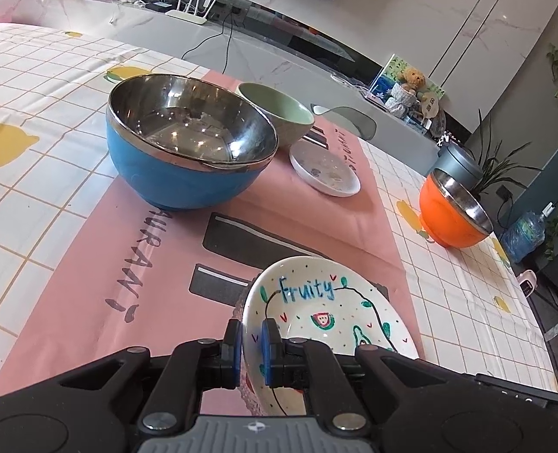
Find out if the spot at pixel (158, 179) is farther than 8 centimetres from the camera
yep
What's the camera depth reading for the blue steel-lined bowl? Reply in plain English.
Around 17.2 centimetres.
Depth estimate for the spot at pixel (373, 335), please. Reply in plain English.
Depth: 21.1 centimetres.
